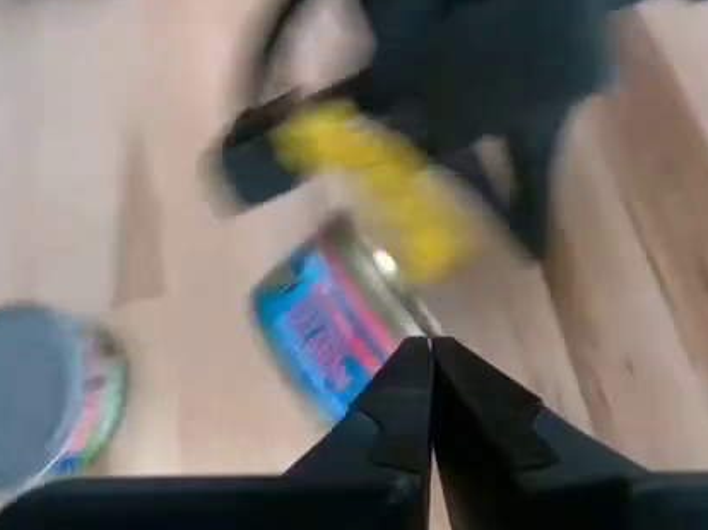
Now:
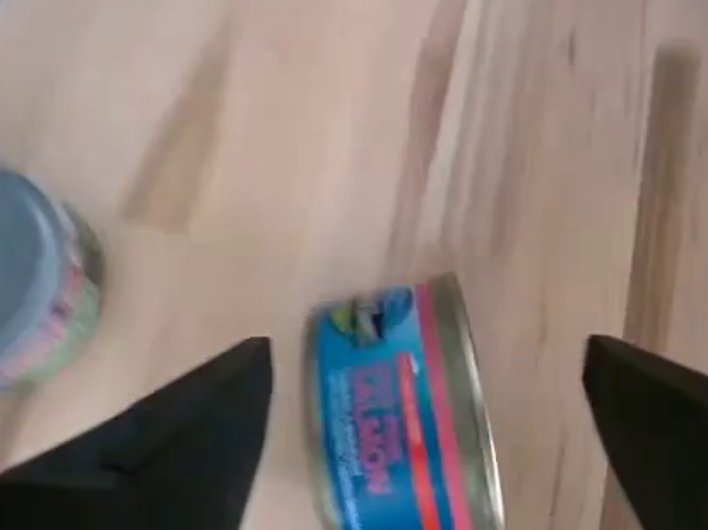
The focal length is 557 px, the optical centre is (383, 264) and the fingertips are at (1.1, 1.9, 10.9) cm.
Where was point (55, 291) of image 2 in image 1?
[84, 373]
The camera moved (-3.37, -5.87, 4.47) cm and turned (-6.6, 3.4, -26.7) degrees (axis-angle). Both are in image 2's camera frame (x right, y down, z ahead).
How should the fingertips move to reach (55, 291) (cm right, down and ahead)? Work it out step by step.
Match in image 1: (84, 373)
Lens distortion: small
Without the rotation = (84, 373) rotated by (6.6, -3.4, 26.7) degrees = (38, 155)
Disparity in y = 155 - 291 = -136 px
Pixels from centre = 155 - 264 = -109 px
Depth = (focal length * move down - pixels from centre * move ahead) / disparity = (557 * (-5.87) - (-109) * 4.47) / (-136) = (-3269.59 - (-487.23)) / (-136) = -2782.36 / (-136) = 20.5 cm
Right of the camera ≈ -12.3 cm
Down from the camera ≈ 1.0 cm
From the fingertips = (right, down, depth) - fingertips = (-12.3, 1.0, 20.5) - (1.1, 1.9, 10.9) = (-13.4, -0.9, 9.6) cm
Between the fingers? no
